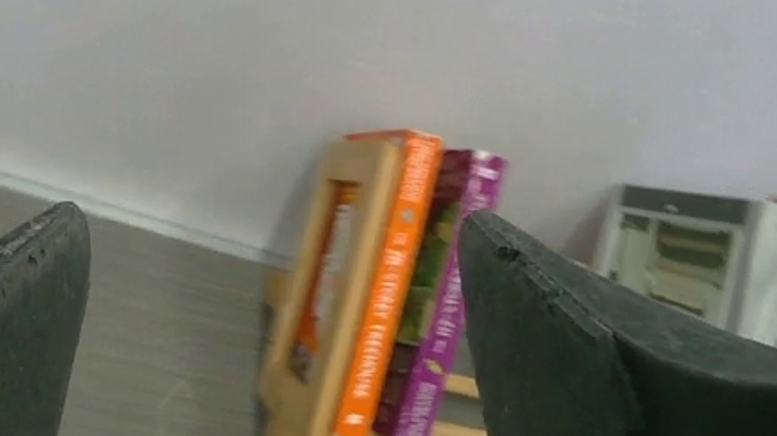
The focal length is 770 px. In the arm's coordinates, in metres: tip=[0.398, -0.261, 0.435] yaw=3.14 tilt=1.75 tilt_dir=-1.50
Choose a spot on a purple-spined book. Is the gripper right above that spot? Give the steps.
Purple-spined book: at (474, 168)
Spot straight below the gripper: below the picture
Error right in the picture ≈ 0.201 m
Error up in the picture ≈ 0.265 m
Picture right, in the arm's axes = (cos(yaw), sin(yaw)) = (cos(3.14), sin(3.14)) = (-1.000, 0.002)
Picture up, in the arm's axes = (-sin(yaw), cos(yaw)) = (-0.002, -1.000)
Move = error right × picture right + error up × picture up = 0.201 × (-1.000, 0.002) + 0.265 × (-0.002, -1.000) = (-0.202, -0.265) m
Goal = tip + move = (0.398, -0.261) + (-0.202, -0.265) = (0.196, -0.526) m
Distance to move = √((-0.202)² + (-0.265)²) = 0.333 m
Lined up (within 0.02 m)? 0.333 ≥ 0.02, so no
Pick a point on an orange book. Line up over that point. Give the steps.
Orange book: at (422, 143)
Spot straight below the gripper: below the picture
Error right in the picture ≈ 0.161 m
Error up in the picture ≈ 0.265 m
Picture right, in the arm's axes = (cos(yaw), sin(yaw)) = (cos(3.14), sin(3.14)) = (-1.000, 0.002)
Picture up, in the arm's axes = (-sin(yaw), cos(yaw)) = (-0.002, -1.000)
Move = error right × picture right + error up × picture up = 0.161 × (-1.000, 0.002) + 0.265 × (-0.002, -1.000) = (-0.162, -0.265) m
Goal = tip + move = (0.398, -0.261) + (-0.162, -0.265) = (0.236, -0.526) m
Distance to move = √((-0.162)² + (-0.265)²) = 0.311 m
Lined up before moving (within 0.02 m)? 0.311 ≥ 0.02, so no
